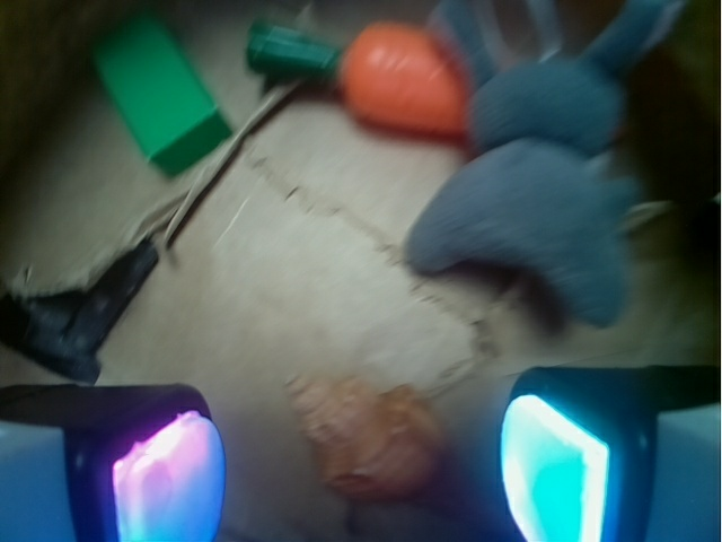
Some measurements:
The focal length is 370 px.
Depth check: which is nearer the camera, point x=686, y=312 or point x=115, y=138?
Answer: Point x=686, y=312.
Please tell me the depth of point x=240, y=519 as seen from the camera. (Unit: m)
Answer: 0.118 m.
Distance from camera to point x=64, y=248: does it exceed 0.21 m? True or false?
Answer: False.
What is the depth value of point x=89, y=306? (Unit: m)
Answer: 0.122 m.
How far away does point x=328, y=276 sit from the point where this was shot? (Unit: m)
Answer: 0.126 m.
